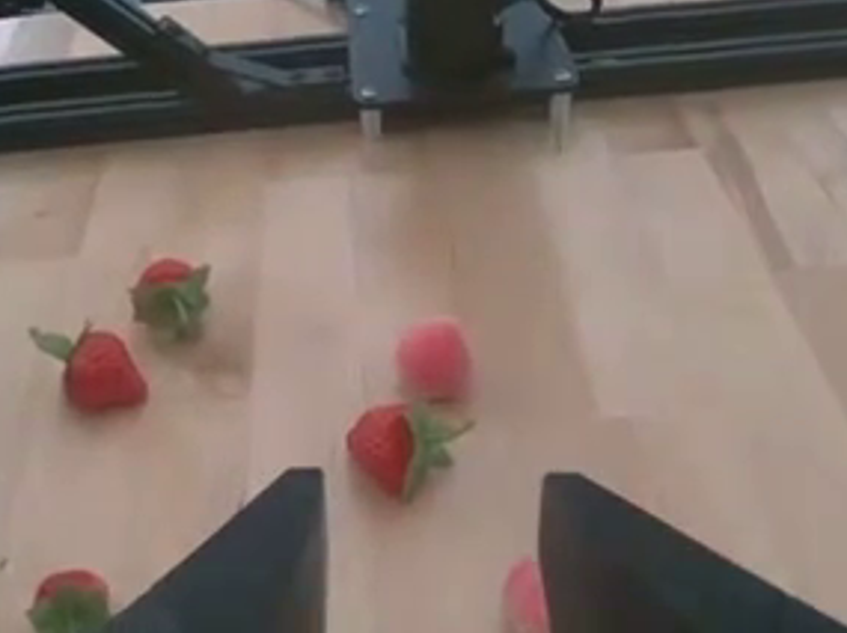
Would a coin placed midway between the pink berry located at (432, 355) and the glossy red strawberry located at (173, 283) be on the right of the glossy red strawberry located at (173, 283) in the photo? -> yes
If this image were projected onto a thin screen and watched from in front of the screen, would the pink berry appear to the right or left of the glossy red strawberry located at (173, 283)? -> right
